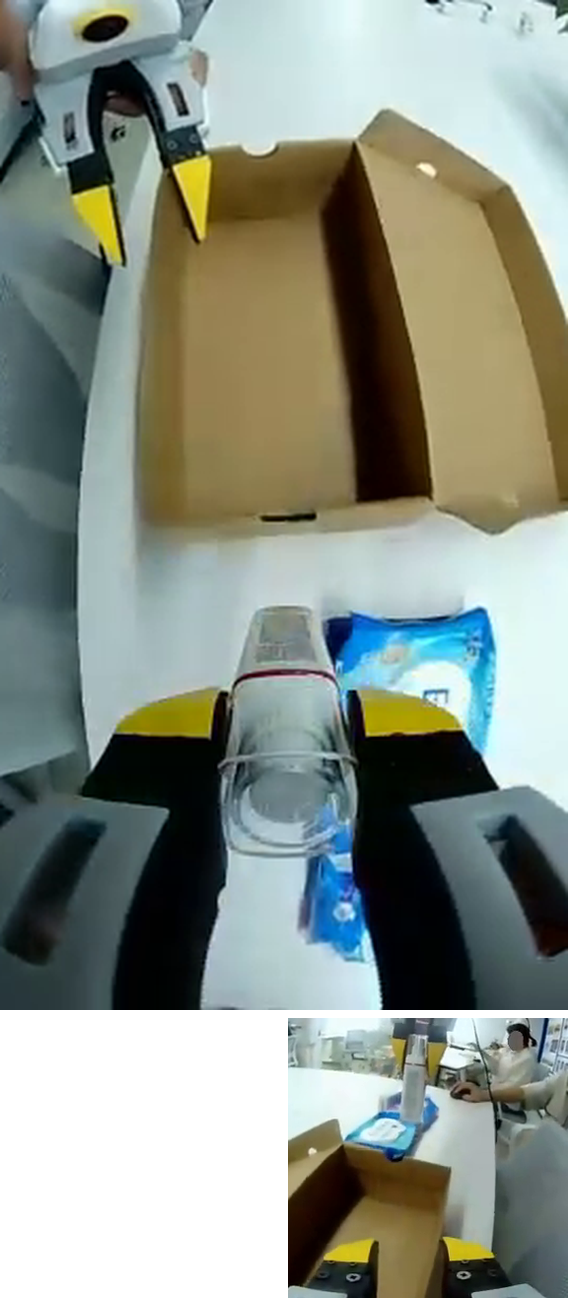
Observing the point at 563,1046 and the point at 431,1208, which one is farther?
the point at 563,1046

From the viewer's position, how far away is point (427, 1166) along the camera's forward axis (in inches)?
10.46

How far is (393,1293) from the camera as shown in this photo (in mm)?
199

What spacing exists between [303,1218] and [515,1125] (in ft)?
3.960

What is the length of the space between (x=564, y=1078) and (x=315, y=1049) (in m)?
4.046

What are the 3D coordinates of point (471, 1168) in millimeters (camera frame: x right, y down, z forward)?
(92, 22, 428)

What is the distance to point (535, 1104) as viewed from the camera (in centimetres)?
89.9

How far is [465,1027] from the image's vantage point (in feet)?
11.865

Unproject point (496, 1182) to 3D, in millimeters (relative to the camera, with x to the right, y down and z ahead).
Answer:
(146, 52, 426)

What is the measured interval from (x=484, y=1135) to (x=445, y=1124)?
114mm

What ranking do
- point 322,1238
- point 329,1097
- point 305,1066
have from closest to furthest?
point 322,1238 → point 329,1097 → point 305,1066

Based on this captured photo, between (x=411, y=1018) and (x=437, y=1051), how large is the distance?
0.058 meters

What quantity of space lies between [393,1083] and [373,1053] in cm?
205.5

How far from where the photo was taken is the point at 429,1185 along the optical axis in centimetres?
28.2

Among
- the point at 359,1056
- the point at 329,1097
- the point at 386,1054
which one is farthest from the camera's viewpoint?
the point at 359,1056

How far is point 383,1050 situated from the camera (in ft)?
7.792

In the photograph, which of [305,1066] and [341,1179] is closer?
[341,1179]

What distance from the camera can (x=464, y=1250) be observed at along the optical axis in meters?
0.093

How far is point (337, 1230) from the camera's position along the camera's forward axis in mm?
253

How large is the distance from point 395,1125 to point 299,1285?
360 millimetres

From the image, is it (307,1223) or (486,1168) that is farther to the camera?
(486,1168)

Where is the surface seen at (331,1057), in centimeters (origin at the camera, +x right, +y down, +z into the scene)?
(-223.3, -235.6, 412.1)

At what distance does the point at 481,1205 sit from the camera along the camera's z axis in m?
0.344
